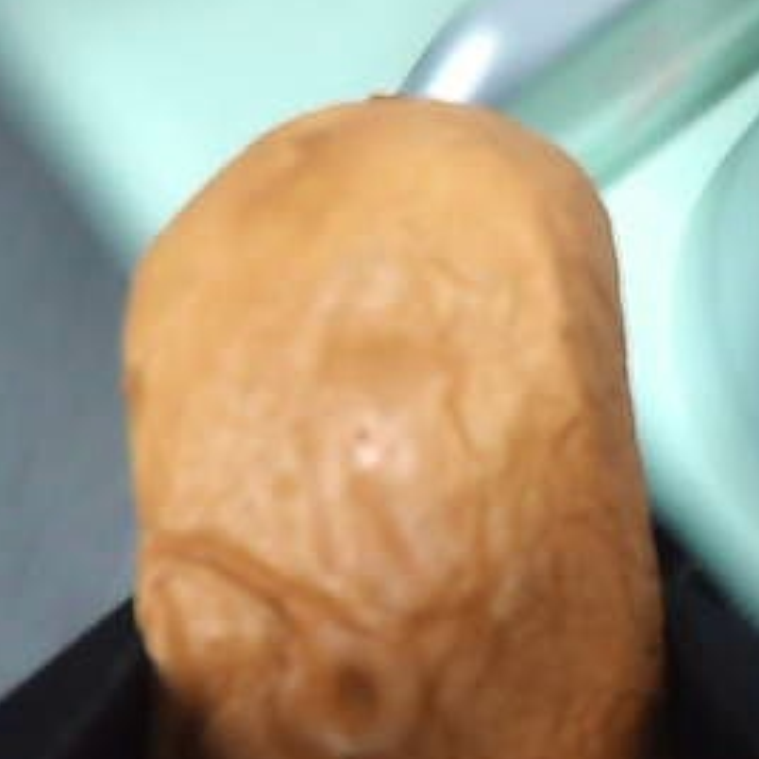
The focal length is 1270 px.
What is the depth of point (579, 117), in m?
0.316
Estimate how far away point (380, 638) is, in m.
0.098
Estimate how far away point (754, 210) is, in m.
0.284
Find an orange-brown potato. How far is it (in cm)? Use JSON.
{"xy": [400, 601], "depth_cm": 9.8}
